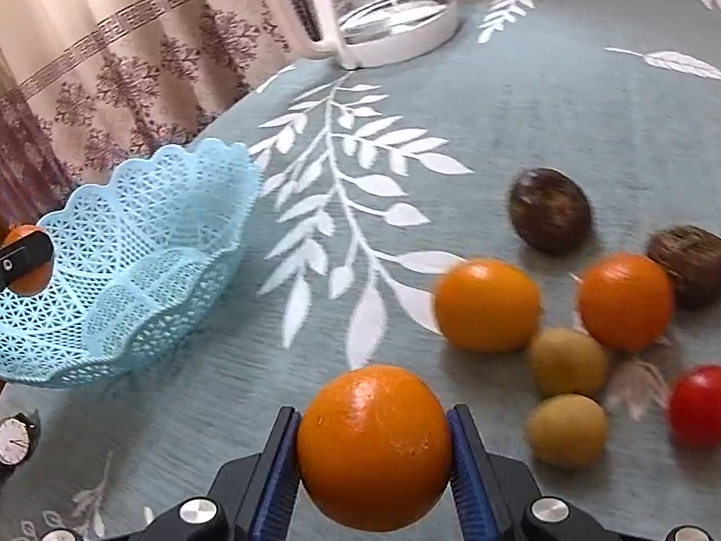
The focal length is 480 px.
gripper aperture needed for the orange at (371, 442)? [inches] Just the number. 1.4
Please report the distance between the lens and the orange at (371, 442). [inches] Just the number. 3.9
